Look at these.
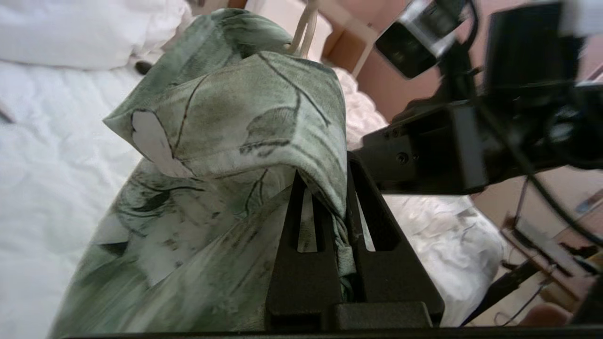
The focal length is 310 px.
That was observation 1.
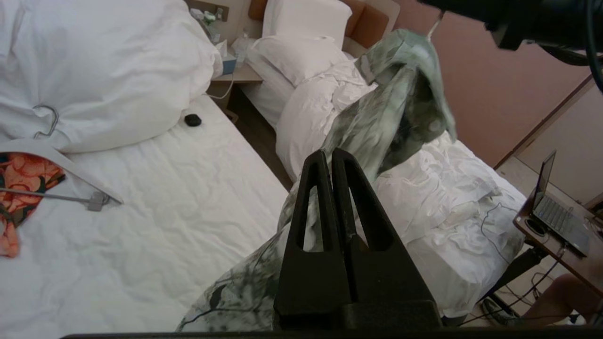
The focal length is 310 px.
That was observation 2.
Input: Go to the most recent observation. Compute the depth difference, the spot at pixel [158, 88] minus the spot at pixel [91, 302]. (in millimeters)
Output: About 332 mm further away.
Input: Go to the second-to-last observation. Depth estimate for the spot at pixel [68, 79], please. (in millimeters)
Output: Roughly 718 mm.
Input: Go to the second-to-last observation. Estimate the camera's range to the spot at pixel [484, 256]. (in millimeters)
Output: It's 1268 mm away.
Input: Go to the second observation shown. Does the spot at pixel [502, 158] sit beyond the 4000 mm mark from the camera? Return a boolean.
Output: False
